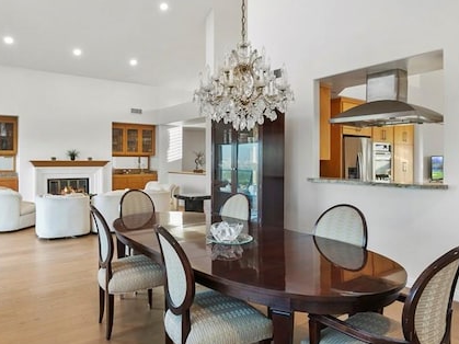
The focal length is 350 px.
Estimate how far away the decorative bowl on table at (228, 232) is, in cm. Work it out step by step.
Edge pixels: (210, 234), (252, 236)
Real size ≈ 29.3 cm
Size in the image = √((252 − 210)² + (236 − 234)²) = 42 px
Depth = focal length × real size ÷ size in the image = 350 × 29.3 ÷ 42 = 244.2 cm
